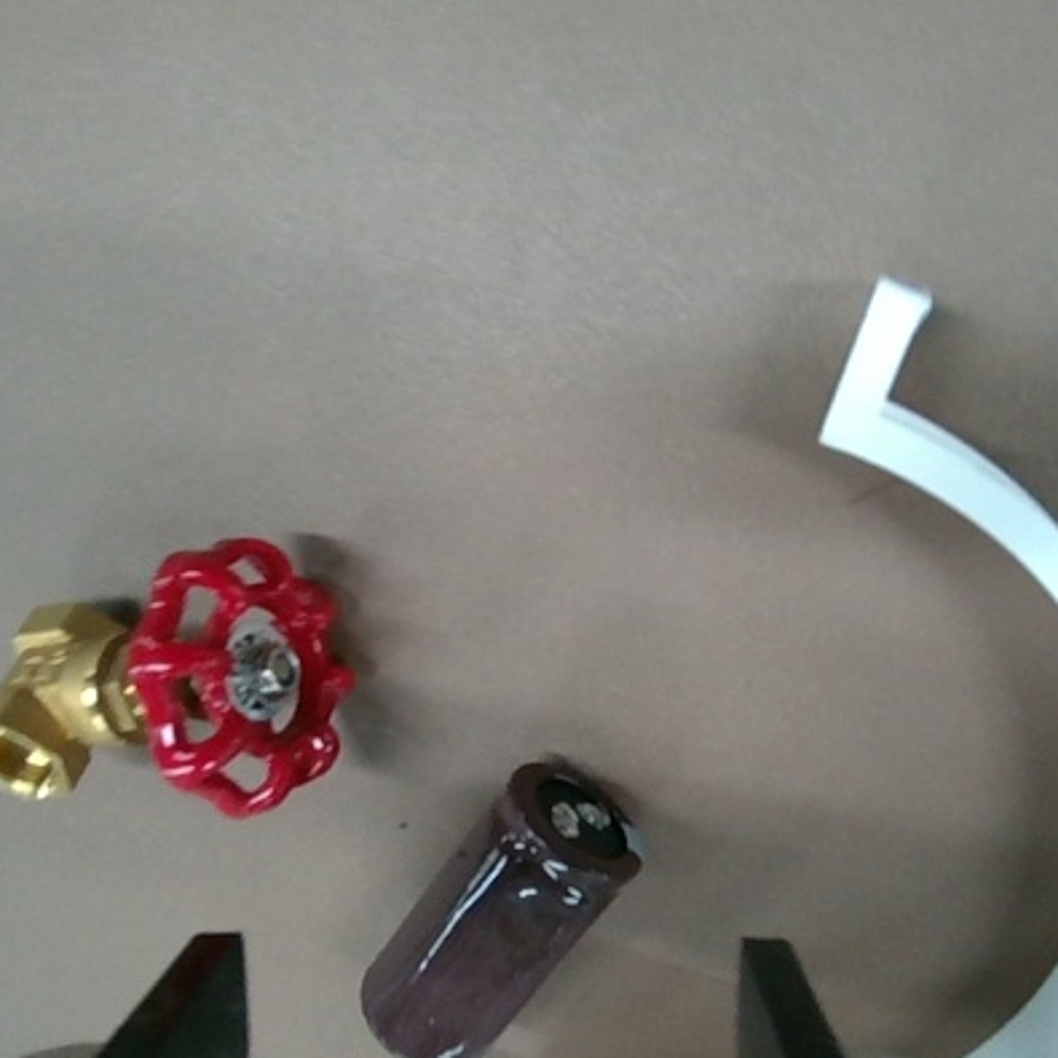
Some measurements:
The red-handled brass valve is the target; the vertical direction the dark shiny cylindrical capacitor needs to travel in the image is up.
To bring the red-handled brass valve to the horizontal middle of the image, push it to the right.
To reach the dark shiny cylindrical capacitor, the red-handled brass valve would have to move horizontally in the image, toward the right.
